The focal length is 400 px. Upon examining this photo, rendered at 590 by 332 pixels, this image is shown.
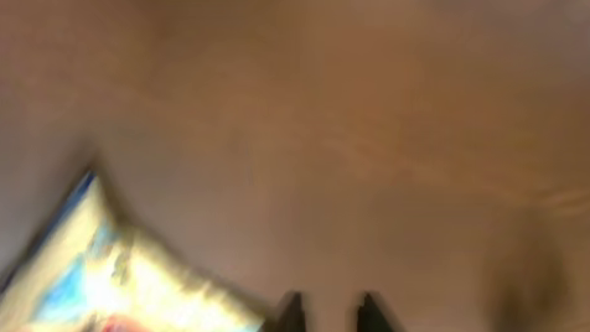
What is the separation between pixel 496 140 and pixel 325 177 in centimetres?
23.8

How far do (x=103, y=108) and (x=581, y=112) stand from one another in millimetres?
599

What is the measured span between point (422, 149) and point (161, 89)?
0.857 ft

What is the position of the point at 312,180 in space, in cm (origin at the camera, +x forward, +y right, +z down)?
(36.8, 1.7, 1.3)

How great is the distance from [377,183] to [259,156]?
0.13m

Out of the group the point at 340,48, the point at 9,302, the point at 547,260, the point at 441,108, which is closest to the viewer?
the point at 9,302

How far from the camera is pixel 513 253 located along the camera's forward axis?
491 millimetres

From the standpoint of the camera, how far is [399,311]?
0.42 metres

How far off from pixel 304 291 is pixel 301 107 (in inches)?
6.63

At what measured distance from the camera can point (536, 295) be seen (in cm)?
51.8

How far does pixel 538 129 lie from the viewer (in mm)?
501

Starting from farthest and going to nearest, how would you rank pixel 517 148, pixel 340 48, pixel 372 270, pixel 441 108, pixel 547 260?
pixel 547 260, pixel 517 148, pixel 441 108, pixel 372 270, pixel 340 48

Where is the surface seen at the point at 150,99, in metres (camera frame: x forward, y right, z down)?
(0.309, -0.107, -0.049)

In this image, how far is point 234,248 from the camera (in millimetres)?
342

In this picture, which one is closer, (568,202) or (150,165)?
(150,165)

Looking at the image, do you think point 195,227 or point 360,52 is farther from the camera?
point 360,52

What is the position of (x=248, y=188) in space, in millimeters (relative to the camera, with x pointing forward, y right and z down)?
(343, -38, 19)

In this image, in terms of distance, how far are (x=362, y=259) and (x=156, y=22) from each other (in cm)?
27.6

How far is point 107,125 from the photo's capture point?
0.978ft

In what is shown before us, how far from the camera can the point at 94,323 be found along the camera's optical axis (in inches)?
11.83

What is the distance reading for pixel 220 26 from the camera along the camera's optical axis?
327mm

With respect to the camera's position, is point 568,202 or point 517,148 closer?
point 517,148

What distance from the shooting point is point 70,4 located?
286 mm
